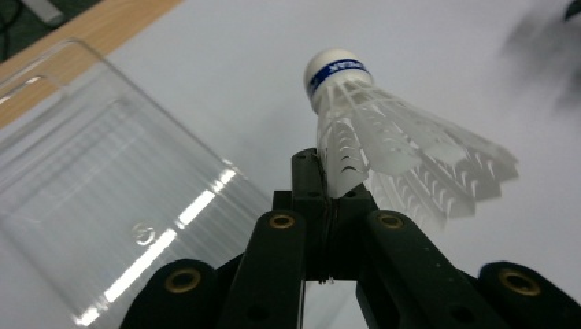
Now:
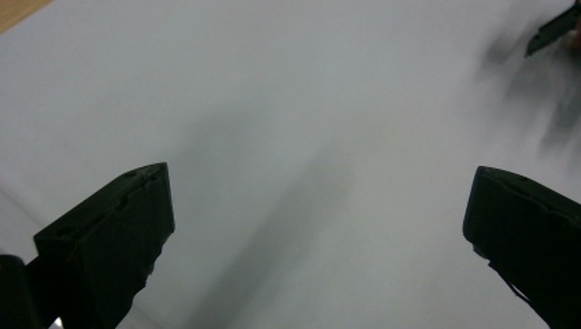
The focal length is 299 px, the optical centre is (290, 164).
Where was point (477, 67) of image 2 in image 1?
[505, 46]
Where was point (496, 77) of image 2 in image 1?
[521, 53]
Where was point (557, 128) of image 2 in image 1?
[574, 94]
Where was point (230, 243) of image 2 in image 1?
hidden
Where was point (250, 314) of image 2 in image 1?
hidden
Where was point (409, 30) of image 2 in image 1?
[447, 16]
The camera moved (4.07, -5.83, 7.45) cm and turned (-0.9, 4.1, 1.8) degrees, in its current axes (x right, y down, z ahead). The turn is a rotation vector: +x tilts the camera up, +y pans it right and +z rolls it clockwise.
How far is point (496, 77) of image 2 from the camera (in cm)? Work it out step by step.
Match in image 1: (521, 53)
Lens distortion: small
With the camera's turn undone = (521, 53) rotated by (0.9, -4.1, -1.8) degrees = (486, 47)
Disparity in y = 47 - 77 = -30 px
Pixels from centre = 47 - 164 = -117 px
Depth = (focal length * move down - pixels from centre * move ahead) / disparity = (299 * (-5.83) - (-117) * 7.45) / (-30) = (-1743.17 - (-871.65)) / (-30) = -871.52 / (-30) = 29.1 cm
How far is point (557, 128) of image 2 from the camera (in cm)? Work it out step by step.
Match in image 1: (574, 94)
Lens distortion: small
With the camera's turn undone = (574, 94) rotated by (0.9, -4.1, -1.8) degrees = (535, 85)
Disparity in y = 85 - 128 = -43 px
Pixels from centre = 85 - 164 = -79 px
Depth = (focal length * move down - pixels from centre * move ahead) / disparity = (299 * (-5.83) - (-79) * 7.45) / (-43) = (-1743.17 - (-588.55)) / (-43) = -1154.62 / (-43) = 26.9 cm
